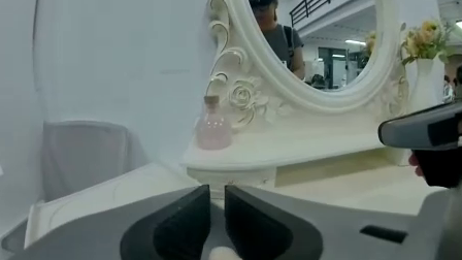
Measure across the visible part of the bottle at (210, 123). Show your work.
Real span ≈ 6.5 cm
Edges: (197, 123), (229, 123)
Span in the image = 229 - 197 = 32 px
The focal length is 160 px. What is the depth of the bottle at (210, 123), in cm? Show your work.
Depth = focal length · real span / span in the image = 160 · 6.5 / 32 = 32.5 cm
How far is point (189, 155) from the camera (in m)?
0.286
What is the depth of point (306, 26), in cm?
461.5
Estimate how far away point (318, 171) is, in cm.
32.7
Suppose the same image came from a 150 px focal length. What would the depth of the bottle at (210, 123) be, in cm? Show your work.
Depth = focal length · real span / span in the image = 150 · 6.5 / 32 = 30.5 cm
